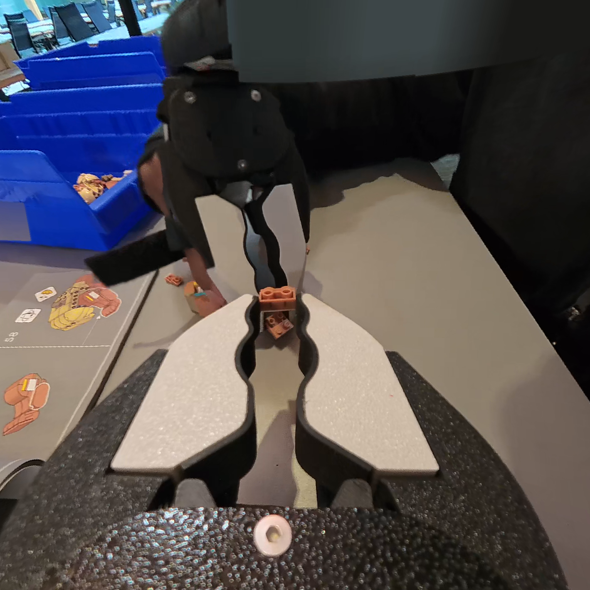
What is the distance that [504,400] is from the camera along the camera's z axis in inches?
7.21

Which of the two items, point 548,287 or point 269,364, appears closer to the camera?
point 269,364

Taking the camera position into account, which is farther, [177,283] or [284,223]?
[177,283]

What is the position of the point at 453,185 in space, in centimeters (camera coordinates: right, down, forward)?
(17.1, -11.7, 36.6)

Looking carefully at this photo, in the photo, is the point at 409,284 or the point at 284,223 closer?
the point at 284,223

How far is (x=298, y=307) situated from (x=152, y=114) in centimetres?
41.1

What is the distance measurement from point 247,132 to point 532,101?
20.2cm

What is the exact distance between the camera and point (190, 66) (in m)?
0.171

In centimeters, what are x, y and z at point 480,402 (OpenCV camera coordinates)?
(10.7, 6.4, 18.2)

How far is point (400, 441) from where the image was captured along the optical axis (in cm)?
6.7

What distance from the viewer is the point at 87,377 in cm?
20.3

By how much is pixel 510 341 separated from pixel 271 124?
20.9cm

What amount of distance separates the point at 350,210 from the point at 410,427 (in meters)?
0.308

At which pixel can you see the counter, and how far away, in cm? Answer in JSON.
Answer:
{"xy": [408, 274], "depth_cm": 26.9}

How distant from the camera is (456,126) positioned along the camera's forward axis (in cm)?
36.2

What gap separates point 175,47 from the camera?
0.169 metres

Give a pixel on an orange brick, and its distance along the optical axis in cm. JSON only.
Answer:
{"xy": [277, 297], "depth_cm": 14.0}

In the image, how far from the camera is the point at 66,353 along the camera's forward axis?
220 mm

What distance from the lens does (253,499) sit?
5.83 inches
